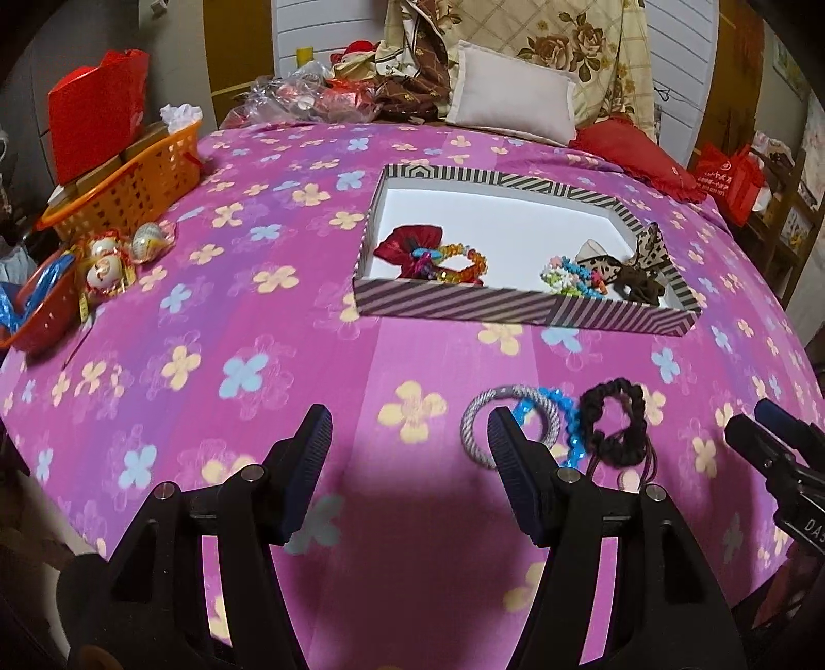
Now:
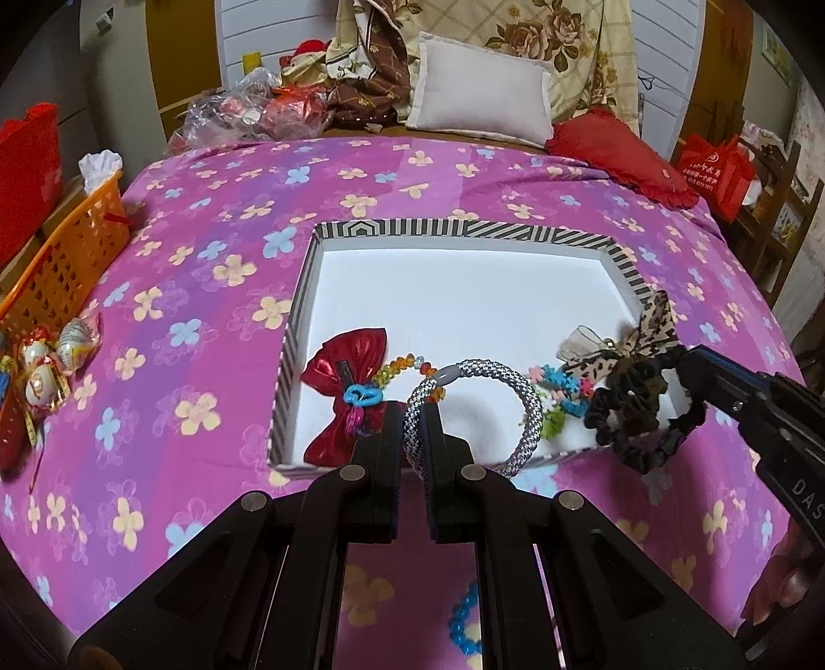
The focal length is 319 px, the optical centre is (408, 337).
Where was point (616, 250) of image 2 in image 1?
[620, 207]
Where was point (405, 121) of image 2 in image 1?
[445, 118]
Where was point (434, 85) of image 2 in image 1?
[471, 88]
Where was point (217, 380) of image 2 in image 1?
[296, 258]
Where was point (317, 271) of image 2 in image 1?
[384, 198]
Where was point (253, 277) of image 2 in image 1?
[327, 201]
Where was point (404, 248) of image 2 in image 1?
[452, 191]
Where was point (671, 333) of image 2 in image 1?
[664, 258]
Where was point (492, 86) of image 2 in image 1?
[522, 91]
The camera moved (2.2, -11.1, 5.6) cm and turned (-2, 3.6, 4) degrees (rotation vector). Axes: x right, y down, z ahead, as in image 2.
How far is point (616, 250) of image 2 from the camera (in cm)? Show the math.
Match in image 1: (620, 207)
Lens distortion: too large to triangulate
Depth: about 29.3 cm
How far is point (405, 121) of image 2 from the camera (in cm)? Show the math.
Match in image 1: (445, 118)
Lens distortion: too large to triangulate
Depth: about 70.8 cm
